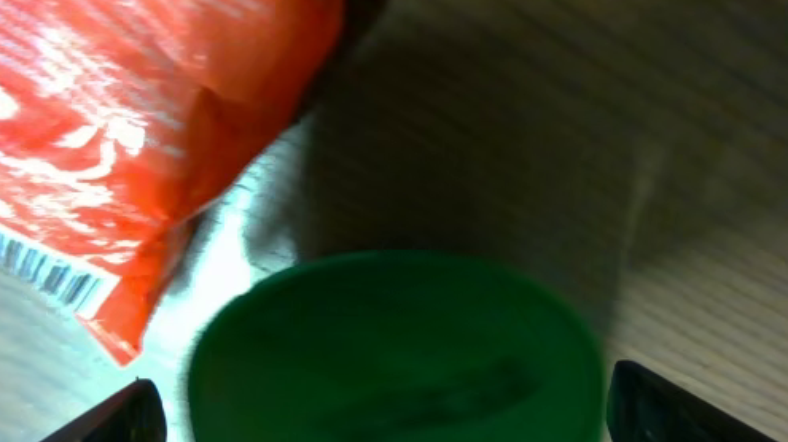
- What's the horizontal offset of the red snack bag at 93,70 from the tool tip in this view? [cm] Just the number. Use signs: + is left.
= 3.6
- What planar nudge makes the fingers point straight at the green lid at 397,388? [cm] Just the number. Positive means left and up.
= (-0.5, 0.6)
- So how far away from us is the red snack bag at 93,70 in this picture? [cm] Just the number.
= 6.7
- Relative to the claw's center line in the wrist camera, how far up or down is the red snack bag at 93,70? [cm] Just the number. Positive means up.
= 6.2
